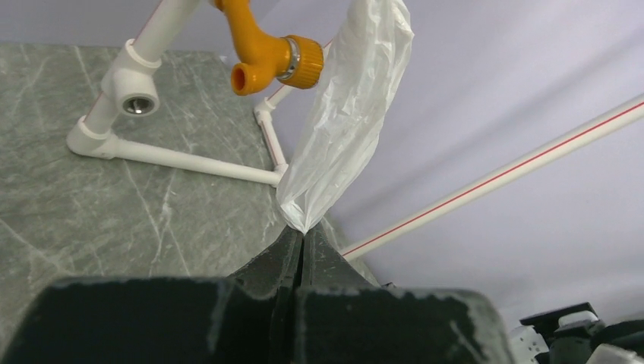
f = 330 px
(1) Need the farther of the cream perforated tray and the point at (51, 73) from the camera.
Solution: Not in view
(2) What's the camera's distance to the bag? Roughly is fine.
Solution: 5 inches
